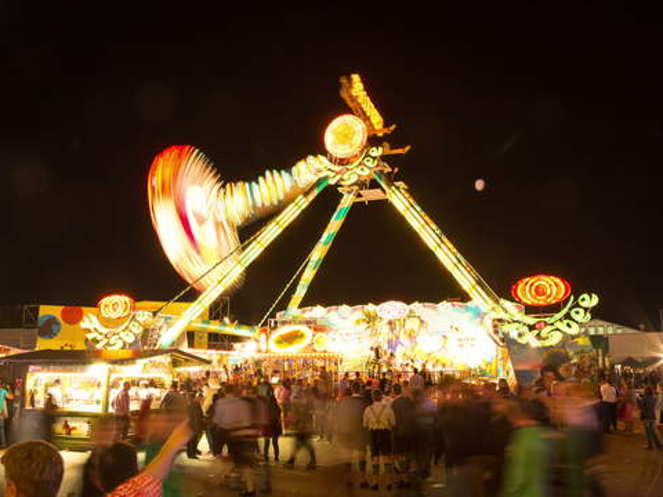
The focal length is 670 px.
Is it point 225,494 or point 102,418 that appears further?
point 225,494

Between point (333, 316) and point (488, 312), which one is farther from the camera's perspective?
point (333, 316)

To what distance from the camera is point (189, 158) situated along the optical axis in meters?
30.7

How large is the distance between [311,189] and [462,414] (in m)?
28.8

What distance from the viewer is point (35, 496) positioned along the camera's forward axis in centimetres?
264

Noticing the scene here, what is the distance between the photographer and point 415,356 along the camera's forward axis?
110 ft

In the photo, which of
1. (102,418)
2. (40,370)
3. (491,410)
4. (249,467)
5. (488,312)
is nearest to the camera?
(102,418)

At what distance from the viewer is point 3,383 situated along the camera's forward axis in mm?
17573

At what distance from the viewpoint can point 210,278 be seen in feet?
108

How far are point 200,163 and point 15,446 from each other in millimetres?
29607

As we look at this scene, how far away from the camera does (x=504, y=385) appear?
35.1 ft

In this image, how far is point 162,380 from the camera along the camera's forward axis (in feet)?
63.2

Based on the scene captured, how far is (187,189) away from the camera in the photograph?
3066 cm

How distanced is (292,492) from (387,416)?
1.71 m

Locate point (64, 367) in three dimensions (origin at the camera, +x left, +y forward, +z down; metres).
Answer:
(5.46, 14.14, 2.45)

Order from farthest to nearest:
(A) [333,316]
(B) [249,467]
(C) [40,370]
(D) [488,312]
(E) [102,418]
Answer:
(A) [333,316] → (D) [488,312] → (C) [40,370] → (B) [249,467] → (E) [102,418]

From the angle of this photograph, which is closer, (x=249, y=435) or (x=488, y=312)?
(x=249, y=435)

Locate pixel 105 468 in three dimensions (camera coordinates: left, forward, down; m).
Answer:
(1.22, 3.72, 1.19)

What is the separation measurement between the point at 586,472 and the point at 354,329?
3003 cm

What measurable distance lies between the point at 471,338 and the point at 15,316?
154 ft

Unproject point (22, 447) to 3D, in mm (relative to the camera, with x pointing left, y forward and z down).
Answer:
(1178, 2649, 763)

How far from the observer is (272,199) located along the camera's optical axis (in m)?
34.2

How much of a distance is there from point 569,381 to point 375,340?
94.5 feet
